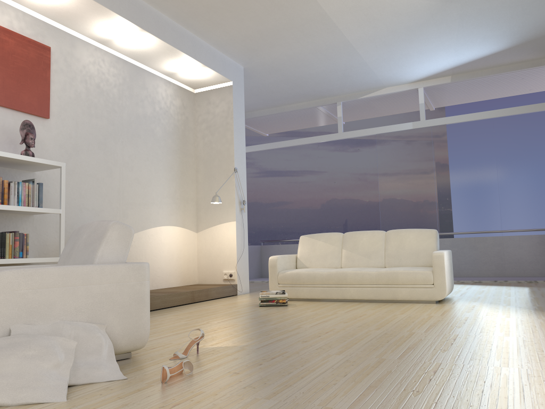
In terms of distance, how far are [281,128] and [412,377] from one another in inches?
364

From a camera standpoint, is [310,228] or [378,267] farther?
[310,228]

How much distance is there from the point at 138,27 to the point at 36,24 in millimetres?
1056

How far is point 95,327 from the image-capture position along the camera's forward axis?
259 centimetres

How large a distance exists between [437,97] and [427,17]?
3.28 metres

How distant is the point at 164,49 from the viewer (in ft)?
19.8

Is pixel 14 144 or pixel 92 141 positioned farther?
pixel 92 141

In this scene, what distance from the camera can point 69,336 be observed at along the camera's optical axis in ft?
8.07

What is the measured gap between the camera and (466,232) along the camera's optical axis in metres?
7.99

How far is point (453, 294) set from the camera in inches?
238

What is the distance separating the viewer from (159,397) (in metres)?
2.07

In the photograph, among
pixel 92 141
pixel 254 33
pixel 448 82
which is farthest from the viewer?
pixel 448 82

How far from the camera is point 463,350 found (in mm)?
2804

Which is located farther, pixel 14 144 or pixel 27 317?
pixel 14 144

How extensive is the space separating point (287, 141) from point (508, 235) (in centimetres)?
442

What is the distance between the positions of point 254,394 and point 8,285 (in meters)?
1.34

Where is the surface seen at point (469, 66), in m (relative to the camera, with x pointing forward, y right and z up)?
(7.86, 3.28, 2.29)

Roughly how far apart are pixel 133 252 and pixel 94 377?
3.84 metres

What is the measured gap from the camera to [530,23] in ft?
20.9

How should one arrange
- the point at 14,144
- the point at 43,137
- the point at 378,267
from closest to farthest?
the point at 14,144
the point at 43,137
the point at 378,267

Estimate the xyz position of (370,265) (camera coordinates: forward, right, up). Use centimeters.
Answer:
(603, 125, -78)

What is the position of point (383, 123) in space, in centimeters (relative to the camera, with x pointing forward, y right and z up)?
(1532, 360, 262)

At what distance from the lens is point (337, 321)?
410 cm
